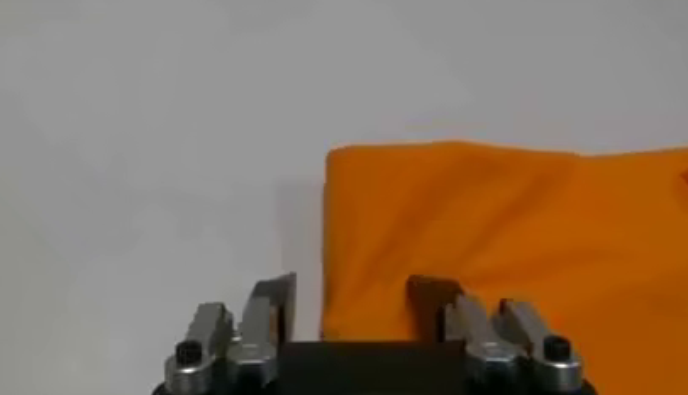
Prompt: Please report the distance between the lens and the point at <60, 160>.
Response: About 25.6 centimetres.

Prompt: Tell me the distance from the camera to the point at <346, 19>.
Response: About 38.5 centimetres.

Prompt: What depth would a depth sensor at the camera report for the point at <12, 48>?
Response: About 29.7 centimetres.

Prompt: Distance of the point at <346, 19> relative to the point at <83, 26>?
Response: About 17.2 centimetres.

